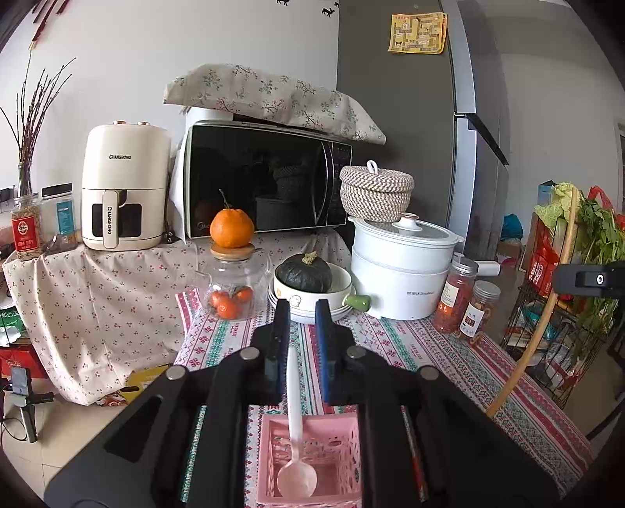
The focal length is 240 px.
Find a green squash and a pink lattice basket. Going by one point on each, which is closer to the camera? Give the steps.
Green squash: pixel (304, 272), depth ≈ 41.9 cm
Pink lattice basket: pixel (331, 436), depth ≈ 14.9 cm
Compare the depths: 14.9 < 41.9
Closer to the camera: pink lattice basket
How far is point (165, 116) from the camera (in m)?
0.606
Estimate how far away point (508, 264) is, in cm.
187.2
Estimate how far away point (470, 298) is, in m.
0.357
